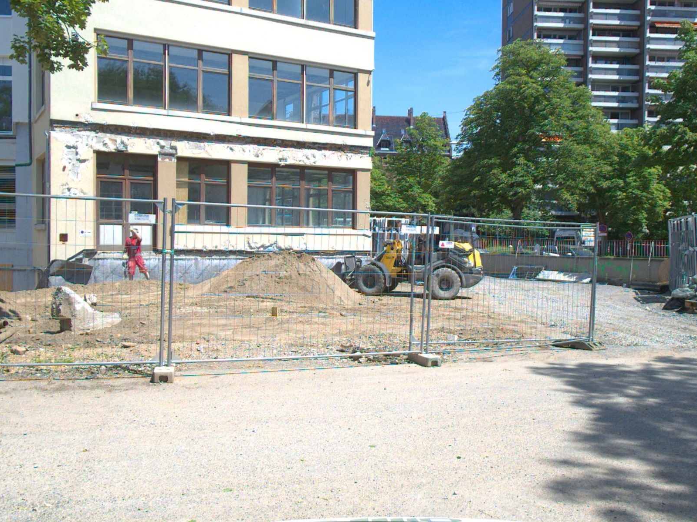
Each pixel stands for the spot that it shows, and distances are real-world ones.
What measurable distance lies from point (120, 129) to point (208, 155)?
3409 millimetres

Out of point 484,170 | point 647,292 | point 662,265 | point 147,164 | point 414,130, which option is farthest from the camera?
point 414,130

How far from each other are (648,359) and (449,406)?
4.72m

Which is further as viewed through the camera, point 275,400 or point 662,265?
point 662,265

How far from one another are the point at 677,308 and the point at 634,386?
11.2 meters

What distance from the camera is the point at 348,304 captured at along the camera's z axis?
18.9m

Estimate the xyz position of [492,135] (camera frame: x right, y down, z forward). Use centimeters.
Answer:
(834, -693, 4035)

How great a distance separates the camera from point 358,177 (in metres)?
31.4

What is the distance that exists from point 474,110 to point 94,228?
26071 mm

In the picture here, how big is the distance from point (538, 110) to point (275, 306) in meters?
30.2

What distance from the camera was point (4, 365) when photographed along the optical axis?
9.04 meters

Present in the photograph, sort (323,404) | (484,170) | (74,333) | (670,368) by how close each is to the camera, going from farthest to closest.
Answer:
(484,170) > (74,333) > (670,368) > (323,404)

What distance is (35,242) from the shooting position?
98.7 feet

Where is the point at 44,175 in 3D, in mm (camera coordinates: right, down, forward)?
(-12574, -3382, 29427)

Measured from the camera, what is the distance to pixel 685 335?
1352 centimetres

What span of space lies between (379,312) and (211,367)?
7.56 meters

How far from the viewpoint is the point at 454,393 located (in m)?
7.81

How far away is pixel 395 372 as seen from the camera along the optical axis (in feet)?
29.4

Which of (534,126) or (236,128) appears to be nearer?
(236,128)

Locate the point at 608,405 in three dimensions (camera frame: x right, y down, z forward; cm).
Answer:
(270, 143, 723)

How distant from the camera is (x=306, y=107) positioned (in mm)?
36529

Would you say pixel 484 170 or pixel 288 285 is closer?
pixel 288 285

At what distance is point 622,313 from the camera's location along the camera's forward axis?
1743 cm
